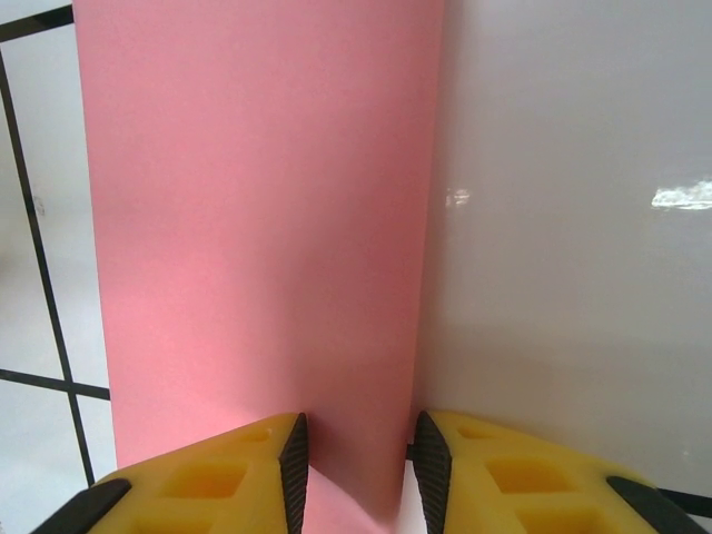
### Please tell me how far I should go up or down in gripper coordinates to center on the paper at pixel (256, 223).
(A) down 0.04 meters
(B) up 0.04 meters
(B) up 0.04 meters

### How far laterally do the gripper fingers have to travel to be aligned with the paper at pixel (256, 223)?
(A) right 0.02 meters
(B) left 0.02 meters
(B) left 0.02 meters

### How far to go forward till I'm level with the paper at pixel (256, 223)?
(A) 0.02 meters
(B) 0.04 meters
(A) 0.02 meters

